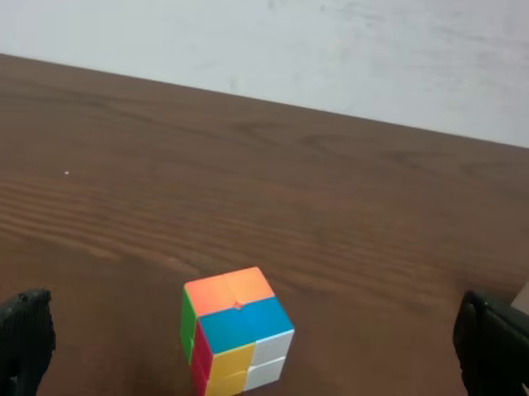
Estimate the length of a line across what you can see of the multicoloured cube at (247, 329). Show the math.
Real span ~ 6.4 cm
Edges: (184, 345), (287, 319)
Apparent span = sqrt((287 - 184)**2 + (345 - 319)**2) = 106 px
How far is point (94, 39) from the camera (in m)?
0.58
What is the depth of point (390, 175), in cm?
48.9
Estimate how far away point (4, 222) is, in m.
0.33
